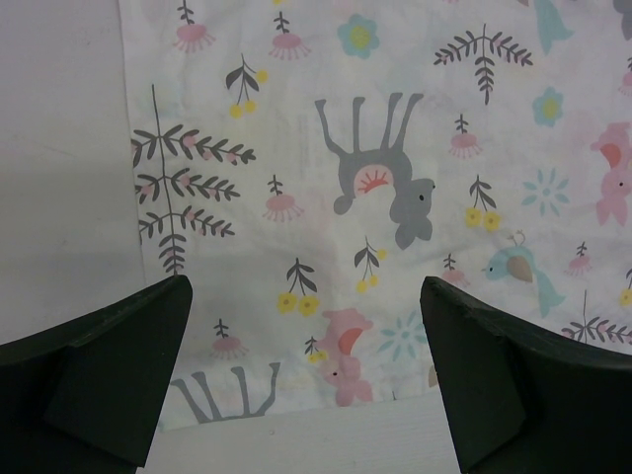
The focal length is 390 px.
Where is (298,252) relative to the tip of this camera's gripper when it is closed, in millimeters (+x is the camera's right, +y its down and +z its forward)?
(-7, -10, 102)

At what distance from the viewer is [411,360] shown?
27.9 cm

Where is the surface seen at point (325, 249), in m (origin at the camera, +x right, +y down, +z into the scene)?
(0.004, 0.005, 0.253)

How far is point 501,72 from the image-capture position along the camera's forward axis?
260 mm

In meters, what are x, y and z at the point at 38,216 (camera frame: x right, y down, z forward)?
(-0.165, -0.015, 0.224)

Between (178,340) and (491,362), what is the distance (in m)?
0.105

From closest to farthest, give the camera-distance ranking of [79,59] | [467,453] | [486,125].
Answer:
[467,453] → [79,59] → [486,125]

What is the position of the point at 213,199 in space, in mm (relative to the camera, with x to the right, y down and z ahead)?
(-65, -26, 237)

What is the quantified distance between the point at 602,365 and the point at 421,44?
9.40 inches

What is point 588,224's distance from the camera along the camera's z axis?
28.9cm

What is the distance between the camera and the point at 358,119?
0.808 ft

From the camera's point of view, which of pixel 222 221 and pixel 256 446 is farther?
pixel 256 446

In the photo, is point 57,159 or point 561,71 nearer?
point 57,159

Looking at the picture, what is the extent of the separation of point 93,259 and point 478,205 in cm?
25.4

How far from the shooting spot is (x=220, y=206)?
23.9 cm

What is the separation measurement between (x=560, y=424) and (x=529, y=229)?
24.8 centimetres

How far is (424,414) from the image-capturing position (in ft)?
0.945

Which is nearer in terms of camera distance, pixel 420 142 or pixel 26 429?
pixel 26 429

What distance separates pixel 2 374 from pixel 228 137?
0.192 m

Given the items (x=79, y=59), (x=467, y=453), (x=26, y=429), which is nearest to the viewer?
(x=26, y=429)

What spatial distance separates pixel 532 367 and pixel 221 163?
0.205 meters

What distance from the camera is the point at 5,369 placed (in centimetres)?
6.4

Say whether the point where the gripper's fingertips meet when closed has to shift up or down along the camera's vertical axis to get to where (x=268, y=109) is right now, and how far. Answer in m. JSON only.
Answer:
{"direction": "up", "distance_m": 0.098}

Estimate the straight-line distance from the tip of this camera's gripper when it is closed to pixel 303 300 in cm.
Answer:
11.0

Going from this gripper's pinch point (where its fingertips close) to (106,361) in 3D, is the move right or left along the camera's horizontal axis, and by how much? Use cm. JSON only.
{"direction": "left", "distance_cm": 4.6}

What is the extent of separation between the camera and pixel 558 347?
0.078 m

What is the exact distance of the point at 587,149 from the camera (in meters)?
0.280
